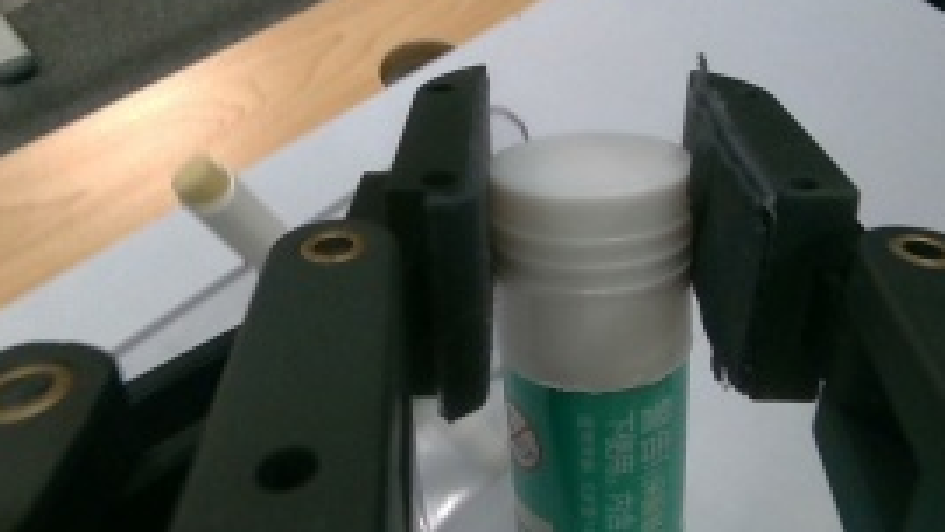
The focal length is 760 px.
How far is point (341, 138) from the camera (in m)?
0.350
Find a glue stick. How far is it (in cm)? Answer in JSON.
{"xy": [589, 211], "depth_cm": 9.5}
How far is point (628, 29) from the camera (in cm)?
41.5
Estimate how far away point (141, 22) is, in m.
1.348
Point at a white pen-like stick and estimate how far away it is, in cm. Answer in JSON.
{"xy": [211, 194], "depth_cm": 16.4}
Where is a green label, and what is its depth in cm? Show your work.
Location: (593, 442)
Edge pixels: (519, 497), (680, 497)
Span in the image = 680 - 519 = 161 px
Real span ~ 2.3 cm
Distance = focal length * real span / span in the image = 760 * 2.3 / 161 = 10.9 cm
